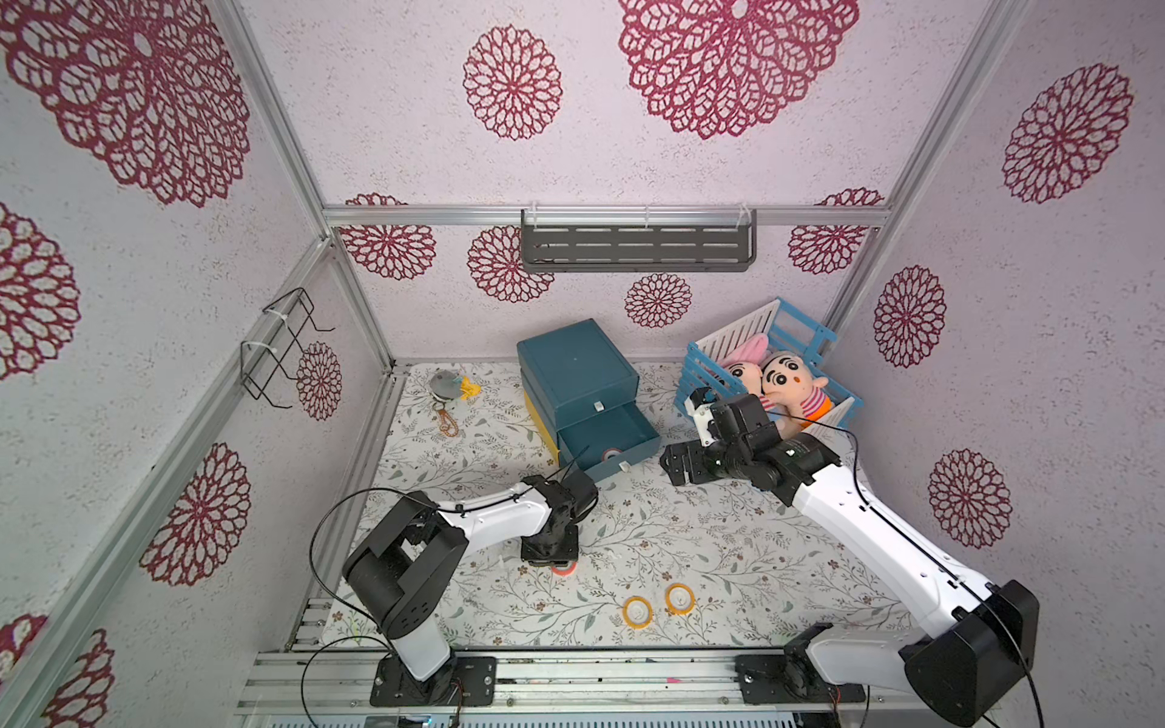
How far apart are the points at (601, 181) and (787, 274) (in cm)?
51.5
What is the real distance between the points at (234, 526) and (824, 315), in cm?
135.4
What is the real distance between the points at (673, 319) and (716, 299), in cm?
12.0
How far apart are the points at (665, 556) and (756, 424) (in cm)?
41.5
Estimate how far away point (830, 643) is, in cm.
62.8
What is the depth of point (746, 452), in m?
0.582
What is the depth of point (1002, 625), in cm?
39.5
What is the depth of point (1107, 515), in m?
0.583
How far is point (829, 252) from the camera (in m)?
1.053
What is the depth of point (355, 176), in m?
0.904
